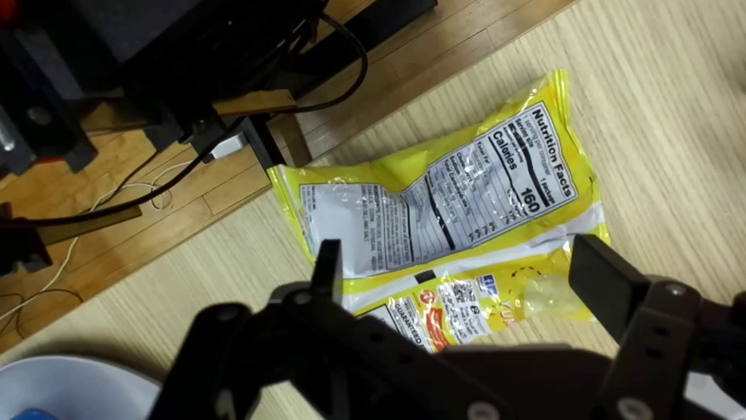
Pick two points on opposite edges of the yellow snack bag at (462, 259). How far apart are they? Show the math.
Real span ≈ 10.4 cm
Edges: (423, 142), (488, 335)
Apparent span = sqrt((488 - 423)^2 + (335 - 142)^2) = 204 px
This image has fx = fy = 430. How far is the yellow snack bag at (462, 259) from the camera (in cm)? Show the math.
Distance from the camera = focal length * real span / apparent span = 430 * 10.4 / 204 = 21.9 cm
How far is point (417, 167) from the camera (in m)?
0.218
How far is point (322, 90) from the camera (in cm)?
95.5
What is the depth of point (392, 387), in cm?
7.9
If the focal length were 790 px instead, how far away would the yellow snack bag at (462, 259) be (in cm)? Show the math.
Distance from the camera = focal length * real span / apparent span = 790 * 10.4 / 204 = 40.3 cm
